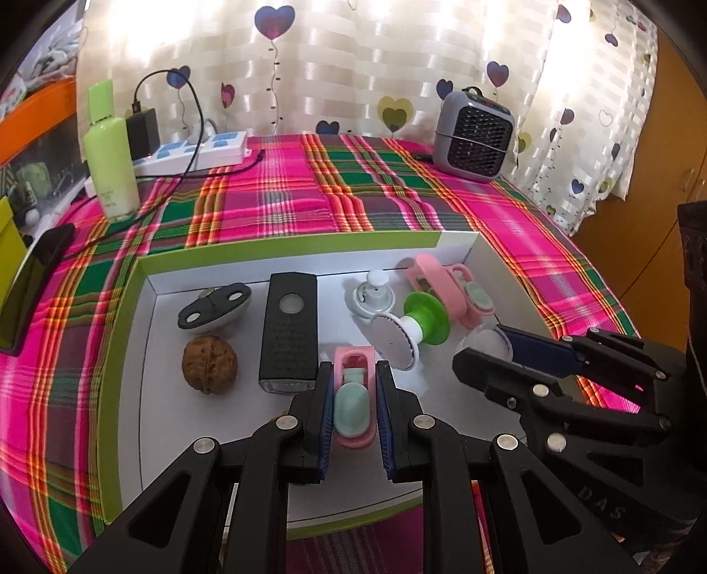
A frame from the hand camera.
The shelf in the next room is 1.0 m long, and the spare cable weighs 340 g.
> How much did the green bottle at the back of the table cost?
I can't tell what the bottle cost from a photo.
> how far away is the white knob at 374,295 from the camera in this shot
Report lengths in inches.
approximately 6.1 in
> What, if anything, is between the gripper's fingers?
A small pink object with pale green parts is between the gripper's fingers.
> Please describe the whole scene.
A black gripper reaches into a shallow white box with a green rim, which holds a walnut, a black rectangular object and several small plastic items. The box sits on a bright plaid tablecloth, with a green bottle, a power strip and a grey boxy device behind it. Pale curtains with a heart balloon pattern hang in the background.
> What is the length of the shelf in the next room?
1.0 m
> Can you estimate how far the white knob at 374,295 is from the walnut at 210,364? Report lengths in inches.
approximately 3.7 in
